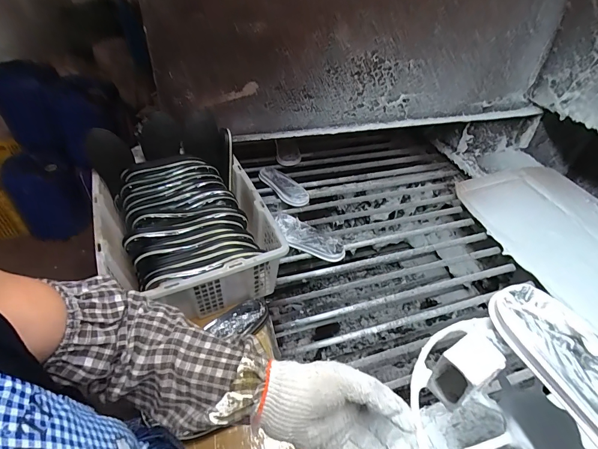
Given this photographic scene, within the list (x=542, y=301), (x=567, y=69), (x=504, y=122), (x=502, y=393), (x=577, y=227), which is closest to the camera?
(x=542, y=301)

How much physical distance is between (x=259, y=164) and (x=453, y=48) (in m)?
0.760

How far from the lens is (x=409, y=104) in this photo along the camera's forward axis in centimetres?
117.0

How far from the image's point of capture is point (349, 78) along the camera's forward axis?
105.3 centimetres

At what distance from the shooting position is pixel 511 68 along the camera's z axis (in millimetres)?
1215

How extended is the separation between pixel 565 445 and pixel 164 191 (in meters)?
0.827

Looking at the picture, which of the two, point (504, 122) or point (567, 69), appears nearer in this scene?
point (567, 69)

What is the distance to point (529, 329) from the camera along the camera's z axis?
340 mm

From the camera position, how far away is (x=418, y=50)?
3.521ft

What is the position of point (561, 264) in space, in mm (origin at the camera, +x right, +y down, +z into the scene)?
(708, 108, 934)

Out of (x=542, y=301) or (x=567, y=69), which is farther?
(x=567, y=69)

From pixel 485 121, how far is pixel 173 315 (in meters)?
1.361

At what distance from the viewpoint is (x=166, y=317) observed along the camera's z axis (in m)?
0.402

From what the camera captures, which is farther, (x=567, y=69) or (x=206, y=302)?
(x=567, y=69)

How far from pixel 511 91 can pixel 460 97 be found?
0.248 m

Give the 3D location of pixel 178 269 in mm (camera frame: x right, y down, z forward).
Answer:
(-224, 84, 642)

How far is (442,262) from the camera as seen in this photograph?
1000 mm

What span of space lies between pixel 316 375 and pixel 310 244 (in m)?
0.663

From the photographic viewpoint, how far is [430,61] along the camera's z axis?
3.615 ft

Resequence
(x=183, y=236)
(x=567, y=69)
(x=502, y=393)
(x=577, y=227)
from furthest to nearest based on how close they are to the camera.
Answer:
(x=567, y=69) → (x=577, y=227) → (x=183, y=236) → (x=502, y=393)

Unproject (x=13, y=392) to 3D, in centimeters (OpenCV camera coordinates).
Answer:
(-18.6, 11.0, 22.5)

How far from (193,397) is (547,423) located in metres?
0.395

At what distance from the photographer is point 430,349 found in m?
0.452
